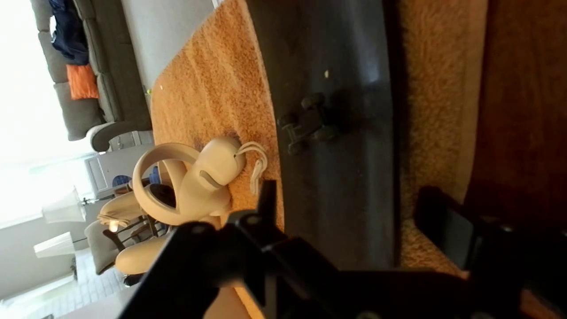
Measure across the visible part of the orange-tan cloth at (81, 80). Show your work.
Physical size ≈ 42.5 cm
Opposite edges: (79, 65), (85, 98)
Apparent size = √((85 - 79)² + (98 - 65)²) = 34 px
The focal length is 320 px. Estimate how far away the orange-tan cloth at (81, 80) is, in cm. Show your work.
Distance from the camera = focal length · physical size / apparent size = 320 · 42.5 / 34 = 400.0 cm
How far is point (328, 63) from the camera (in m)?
0.18
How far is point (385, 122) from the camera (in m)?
0.16
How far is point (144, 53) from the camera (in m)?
3.90
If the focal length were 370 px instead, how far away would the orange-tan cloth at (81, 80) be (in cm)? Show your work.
Distance from the camera = focal length · physical size / apparent size = 370 · 42.5 / 34 = 462.5 cm
